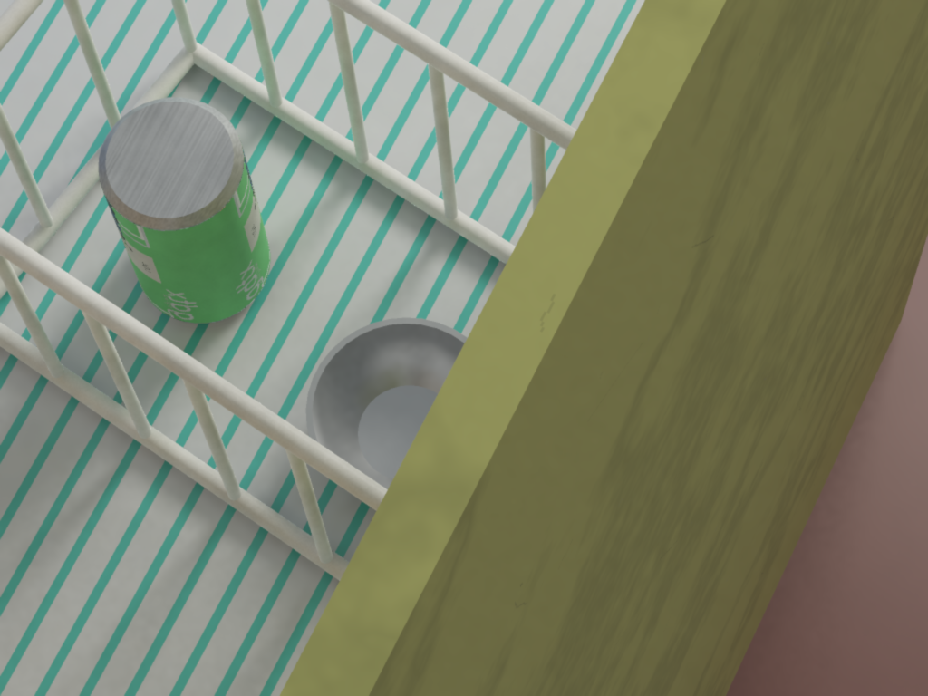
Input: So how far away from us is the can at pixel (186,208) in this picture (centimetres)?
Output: about 120 cm
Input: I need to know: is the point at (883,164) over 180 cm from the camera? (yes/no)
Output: no
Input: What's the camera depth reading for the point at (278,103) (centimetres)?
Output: about 133 cm
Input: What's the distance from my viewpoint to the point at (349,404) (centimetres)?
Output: about 128 cm
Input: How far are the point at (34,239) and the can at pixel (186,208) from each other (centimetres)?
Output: about 15 cm
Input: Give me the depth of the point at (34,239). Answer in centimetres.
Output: about 132 cm
